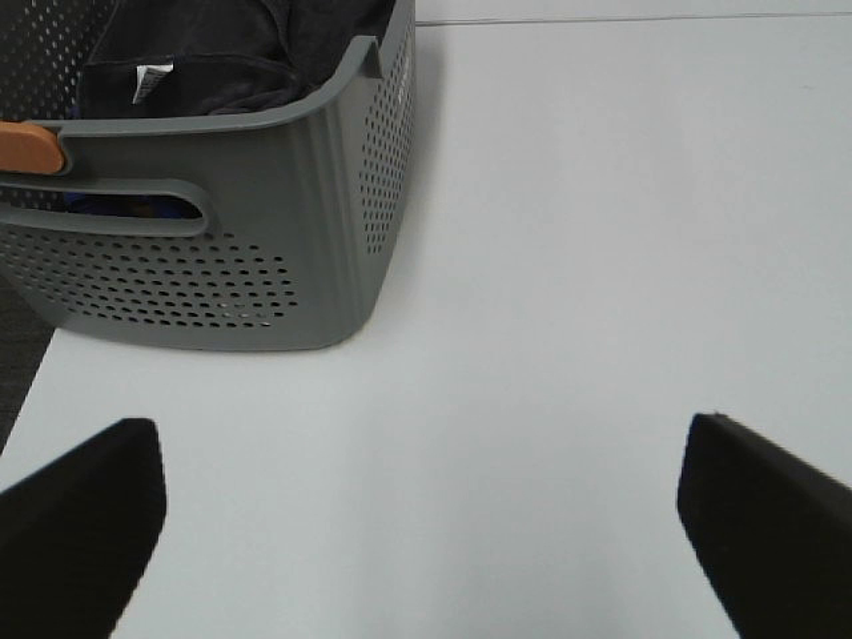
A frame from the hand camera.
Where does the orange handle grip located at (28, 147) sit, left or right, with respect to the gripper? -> left
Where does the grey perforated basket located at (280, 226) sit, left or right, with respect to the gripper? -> left
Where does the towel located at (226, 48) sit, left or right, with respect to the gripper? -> left
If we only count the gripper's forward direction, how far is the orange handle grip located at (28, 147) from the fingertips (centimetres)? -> 18.0
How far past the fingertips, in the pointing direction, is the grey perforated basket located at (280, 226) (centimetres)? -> 21.8
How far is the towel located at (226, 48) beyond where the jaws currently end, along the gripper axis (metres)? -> 0.418
